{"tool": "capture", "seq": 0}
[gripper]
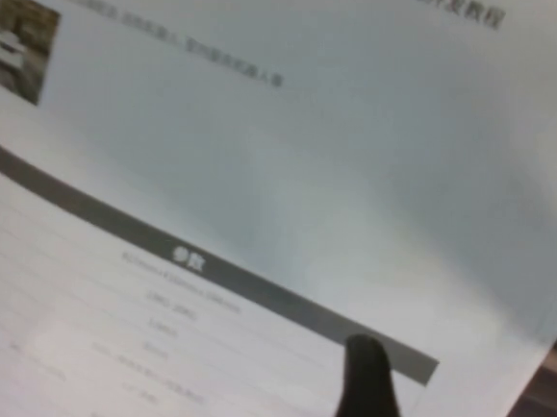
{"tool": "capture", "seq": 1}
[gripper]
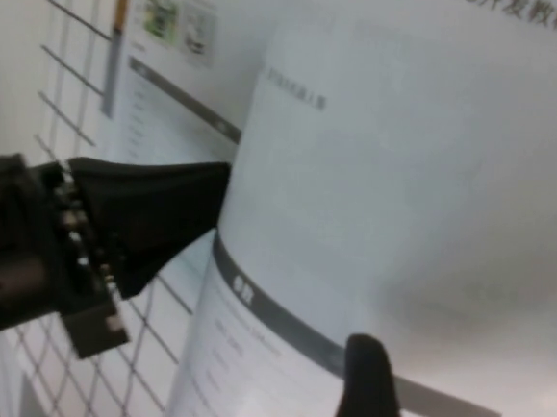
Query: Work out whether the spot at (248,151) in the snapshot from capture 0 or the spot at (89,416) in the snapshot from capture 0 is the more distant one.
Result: The spot at (89,416) in the snapshot from capture 0.
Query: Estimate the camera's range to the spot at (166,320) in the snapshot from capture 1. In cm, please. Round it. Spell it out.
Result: Thirty-eight centimetres.
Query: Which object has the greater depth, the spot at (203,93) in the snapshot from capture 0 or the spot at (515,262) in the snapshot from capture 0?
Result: The spot at (203,93) in the snapshot from capture 0.
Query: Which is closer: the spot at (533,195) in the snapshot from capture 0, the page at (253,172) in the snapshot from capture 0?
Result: The spot at (533,195) in the snapshot from capture 0.
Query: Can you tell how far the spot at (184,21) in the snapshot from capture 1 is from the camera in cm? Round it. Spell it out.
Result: Thirty-one centimetres.
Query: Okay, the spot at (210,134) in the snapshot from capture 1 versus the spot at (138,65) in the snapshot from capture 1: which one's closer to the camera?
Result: The spot at (210,134) in the snapshot from capture 1.
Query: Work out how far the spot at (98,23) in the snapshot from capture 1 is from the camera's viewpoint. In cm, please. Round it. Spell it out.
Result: Forty-four centimetres.
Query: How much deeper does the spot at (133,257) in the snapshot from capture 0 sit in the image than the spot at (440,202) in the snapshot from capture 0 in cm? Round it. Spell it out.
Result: Three centimetres.
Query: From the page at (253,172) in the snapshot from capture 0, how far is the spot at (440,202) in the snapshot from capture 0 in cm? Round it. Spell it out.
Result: Five centimetres.
